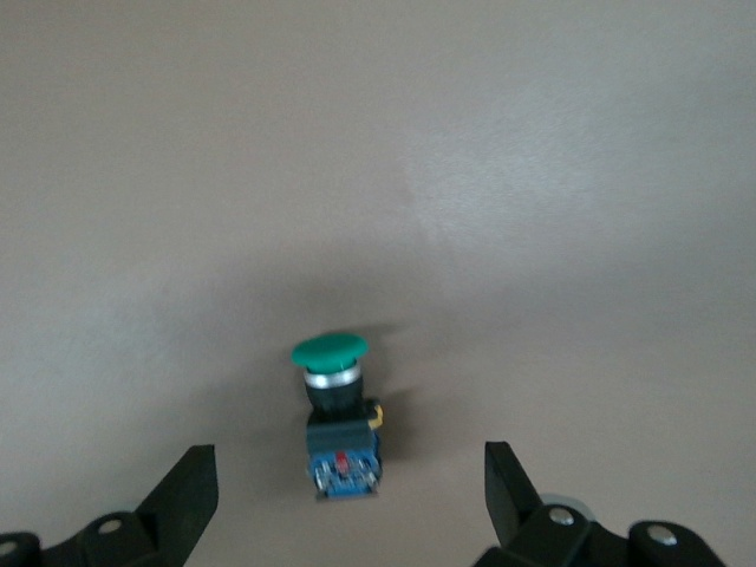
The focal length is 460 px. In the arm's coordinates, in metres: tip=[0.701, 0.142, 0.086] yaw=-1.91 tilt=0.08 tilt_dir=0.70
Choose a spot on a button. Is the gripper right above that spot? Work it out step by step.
Button: pixel (338, 415)
Spot straight below the gripper: (370, 381)
Gap right in the picture ≈ -0.015 m
Gap up in the picture ≈ -0.012 m
Picture right, in the arm's axes = (cos(yaw), sin(yaw)) = (cos(-1.91), sin(-1.91)) = (-0.333, -0.943)
Picture up, in the arm's axes = (-sin(yaw), cos(yaw)) = (0.943, -0.333)
Move = gap right × picture right + gap up × picture up = -0.015 × (-0.333, -0.943) + (-0.012) × (0.943, -0.333) = (-0.006, 0.018) m
New position = tip + move = (0.701, 0.142) + (-0.006, 0.018) = (0.695, 0.160) m
Distance to move = √((-0.006)² + 0.018²) = 0.019 m
Lined up (within 0.02 m)? 0.019 < 0.02, so yes
